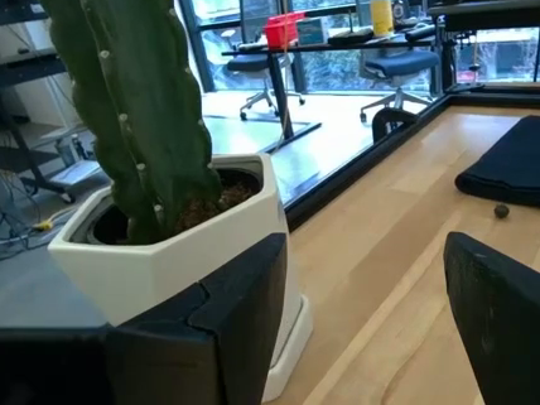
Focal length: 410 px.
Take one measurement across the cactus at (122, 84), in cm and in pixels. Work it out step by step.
Physical size ≈ 6.4 cm
Edge pixels: (73, 103), (187, 61)
Apparent size = sqrt((187 - 73)^2 + (103 - 61)^2) = 121 px
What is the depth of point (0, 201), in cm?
241.6
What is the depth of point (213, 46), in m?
4.077
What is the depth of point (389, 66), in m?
2.781
